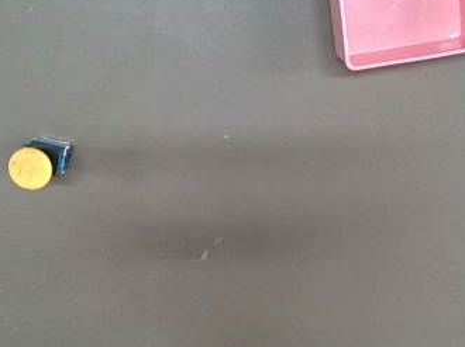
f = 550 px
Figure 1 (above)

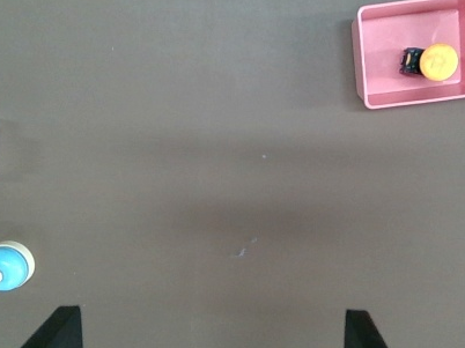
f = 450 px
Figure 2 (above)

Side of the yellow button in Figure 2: right.
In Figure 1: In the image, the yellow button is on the left.
